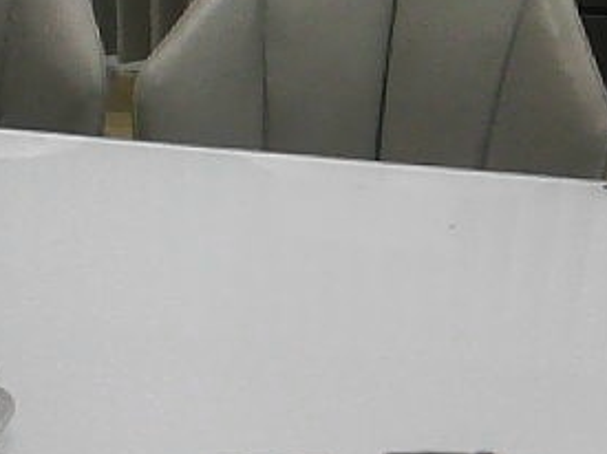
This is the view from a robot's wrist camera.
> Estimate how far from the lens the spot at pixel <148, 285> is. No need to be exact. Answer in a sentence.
It's roughly 634 mm from the lens.
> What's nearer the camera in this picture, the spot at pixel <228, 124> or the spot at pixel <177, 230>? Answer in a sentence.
The closer one is the spot at pixel <177, 230>.
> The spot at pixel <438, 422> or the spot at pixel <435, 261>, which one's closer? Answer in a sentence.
The spot at pixel <438, 422> is closer.
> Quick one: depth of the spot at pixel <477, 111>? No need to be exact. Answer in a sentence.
It's about 1108 mm away.
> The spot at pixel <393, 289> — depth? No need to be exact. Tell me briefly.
Roughly 645 mm.
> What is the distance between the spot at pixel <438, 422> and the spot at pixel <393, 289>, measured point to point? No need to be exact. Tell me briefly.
Approximately 150 mm.
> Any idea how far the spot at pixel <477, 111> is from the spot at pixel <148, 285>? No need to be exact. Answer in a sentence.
My estimate is 566 mm.
